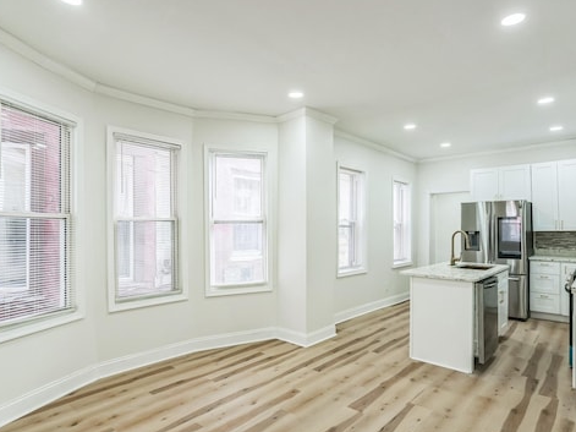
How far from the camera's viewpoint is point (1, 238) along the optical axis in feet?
9.06

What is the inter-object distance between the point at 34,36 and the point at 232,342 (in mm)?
3364

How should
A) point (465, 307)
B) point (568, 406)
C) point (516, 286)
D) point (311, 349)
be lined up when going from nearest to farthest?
1. point (568, 406)
2. point (465, 307)
3. point (311, 349)
4. point (516, 286)

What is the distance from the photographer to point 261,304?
14.4ft

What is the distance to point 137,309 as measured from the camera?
3.68 m

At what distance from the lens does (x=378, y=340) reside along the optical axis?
4234 millimetres

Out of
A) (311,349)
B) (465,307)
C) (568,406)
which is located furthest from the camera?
(311,349)

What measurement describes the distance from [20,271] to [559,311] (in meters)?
6.39

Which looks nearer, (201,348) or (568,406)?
(568,406)

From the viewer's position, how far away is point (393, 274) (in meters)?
6.19

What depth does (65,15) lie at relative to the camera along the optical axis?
2417 millimetres

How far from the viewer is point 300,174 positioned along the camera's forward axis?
4206mm

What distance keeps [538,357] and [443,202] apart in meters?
3.79

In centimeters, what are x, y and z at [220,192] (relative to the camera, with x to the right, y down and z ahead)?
(-79, -27, 431)

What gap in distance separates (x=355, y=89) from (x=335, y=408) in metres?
2.93

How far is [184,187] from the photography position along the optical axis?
4032mm

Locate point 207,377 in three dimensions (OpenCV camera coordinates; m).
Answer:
(-0.75, 1.52, 3.34)

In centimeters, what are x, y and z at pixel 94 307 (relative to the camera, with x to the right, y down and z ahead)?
(-180, 87, 344)

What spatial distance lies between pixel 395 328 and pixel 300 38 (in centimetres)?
380

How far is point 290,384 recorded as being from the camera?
10.2 feet

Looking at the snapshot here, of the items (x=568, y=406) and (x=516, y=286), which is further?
(x=516, y=286)

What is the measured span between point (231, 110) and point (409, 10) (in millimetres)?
2466
